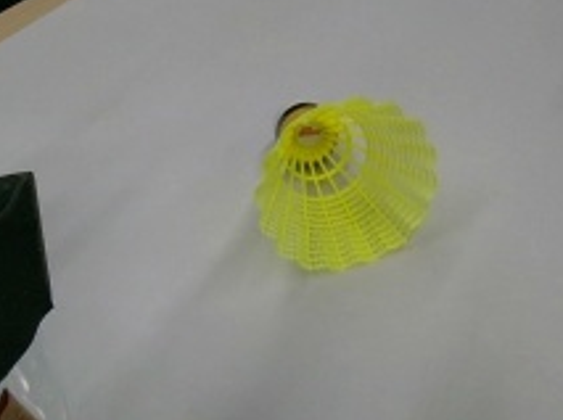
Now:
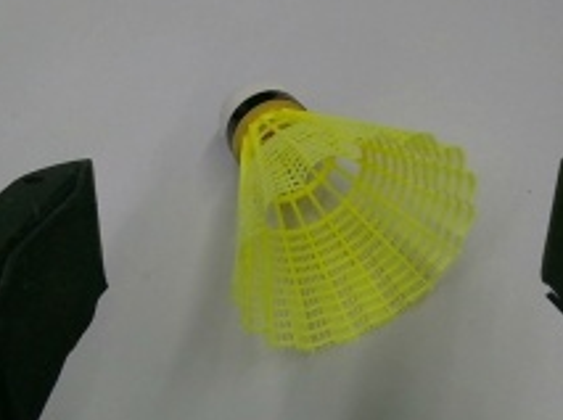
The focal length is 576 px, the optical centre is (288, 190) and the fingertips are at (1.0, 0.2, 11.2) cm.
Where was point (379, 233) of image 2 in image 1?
[373, 204]
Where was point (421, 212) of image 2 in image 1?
[403, 186]
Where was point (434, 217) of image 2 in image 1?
[411, 189]
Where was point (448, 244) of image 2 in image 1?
[419, 208]
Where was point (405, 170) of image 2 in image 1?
[394, 154]
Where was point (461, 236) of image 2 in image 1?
[428, 201]
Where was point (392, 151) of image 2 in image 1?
[385, 140]
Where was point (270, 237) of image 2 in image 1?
[292, 196]
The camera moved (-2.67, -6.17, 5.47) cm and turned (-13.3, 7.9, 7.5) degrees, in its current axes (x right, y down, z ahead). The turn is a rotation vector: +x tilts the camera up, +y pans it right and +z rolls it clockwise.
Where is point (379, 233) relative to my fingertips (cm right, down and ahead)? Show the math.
Same point in image 1: (373, 204)
Lens distortion: small
Without the rotation = (373, 204) rotated by (13.3, -7.9, -7.5) degrees = (286, 63)
Parallax in y = 63 − 233 = -170 px
Pixels from centre = 63 − 190 = -127 px
Depth = (focal length × move down − pixels from centre × move ahead) / parallax = (576 × (-6.17) − (-127) × 5.47) / (-170) = (-3553.92 − (-694.69)) / (-170) = -2859.23 / (-170) = 16.8 cm
Right of the camera = (x − centre x) × depth / focal length = (379 − 288) × 16.8 / 576 = 2.7 cm
Down from the camera = (y − centre y) × depth / focal length = (233 − 190) × 16.8 / 576 = 1.3 cm
Offset = (right, down, depth) − fingertips = (2.7, 1.3, 16.8) − (1.0, 0.2, 11.2) = (1.7, 1.1, 5.6) cm
Would the fingertips close on that exact spot? no
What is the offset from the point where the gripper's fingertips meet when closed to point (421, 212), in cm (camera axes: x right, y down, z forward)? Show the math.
Same point in image 1: (403, 186)
Lens distortion: small
Without the rotation = (403, 186) rotated by (13.3, -7.9, -7.5) degrees = (314, 41)
Parallax in y = 41 − 212 = -171 px
Pixels from centre = 41 − 190 = -149 px
Depth = (focal length × move down − pixels from centre × move ahead) / parallax = (576 × (-6.17) − (-149) × 5.47) / (-171) = (-3553.92 − (-815.03)) / (-171) = -2738.89 / (-171) = 16.0 cm
Right of the camera = (x − centre x) × depth / focal length = (421 − 288) × 16.0 / 576 = 3.7 cm
Down from the camera = (y − centre y) × depth / focal length = (212 − 190) × 16.0 / 576 = 0.6 cm
Offset = (right, down, depth) − fingertips = (3.7, 0.6, 16.0) − (1.0, 0.2, 11.2) = (2.7, 0.4, 4.8) cm
Would the fingertips close on that exact spot? no
